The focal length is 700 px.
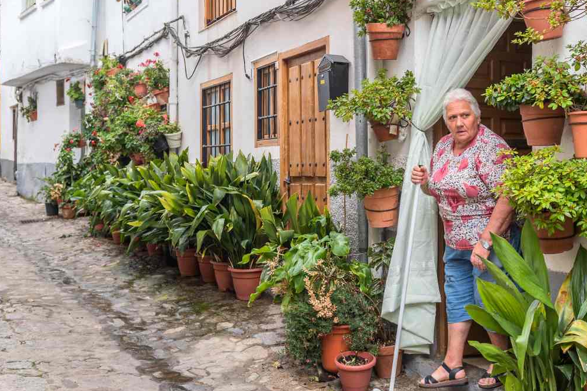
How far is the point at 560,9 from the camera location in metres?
3.20

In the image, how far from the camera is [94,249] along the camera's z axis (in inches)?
369

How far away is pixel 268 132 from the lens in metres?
7.04

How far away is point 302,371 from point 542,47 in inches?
101

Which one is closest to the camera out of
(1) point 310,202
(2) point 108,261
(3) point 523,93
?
(3) point 523,93

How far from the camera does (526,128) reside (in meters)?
3.42

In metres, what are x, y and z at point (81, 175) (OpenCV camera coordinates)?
(-3.48, -0.35, 12.07)

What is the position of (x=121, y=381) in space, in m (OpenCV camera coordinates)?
(-1.08, 1.18, 4.70)

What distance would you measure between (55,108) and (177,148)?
23.2 feet

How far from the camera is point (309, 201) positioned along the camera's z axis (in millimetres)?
5524

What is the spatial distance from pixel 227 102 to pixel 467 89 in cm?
375

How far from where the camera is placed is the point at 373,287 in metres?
4.65

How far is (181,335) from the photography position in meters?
5.71

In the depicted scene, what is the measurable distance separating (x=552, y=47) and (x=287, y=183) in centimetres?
338

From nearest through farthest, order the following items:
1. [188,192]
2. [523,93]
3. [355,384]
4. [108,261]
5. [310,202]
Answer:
[523,93], [355,384], [310,202], [188,192], [108,261]

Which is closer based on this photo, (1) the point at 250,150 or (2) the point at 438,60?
(2) the point at 438,60

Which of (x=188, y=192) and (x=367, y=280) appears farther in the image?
(x=188, y=192)

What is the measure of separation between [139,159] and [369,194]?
18.7ft

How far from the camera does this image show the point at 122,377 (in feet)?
15.7

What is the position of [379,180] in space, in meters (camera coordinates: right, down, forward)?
(0.57, -0.10, 4.62)

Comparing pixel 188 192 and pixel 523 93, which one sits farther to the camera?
pixel 188 192

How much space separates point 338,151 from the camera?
5.33m

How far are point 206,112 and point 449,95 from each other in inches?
202
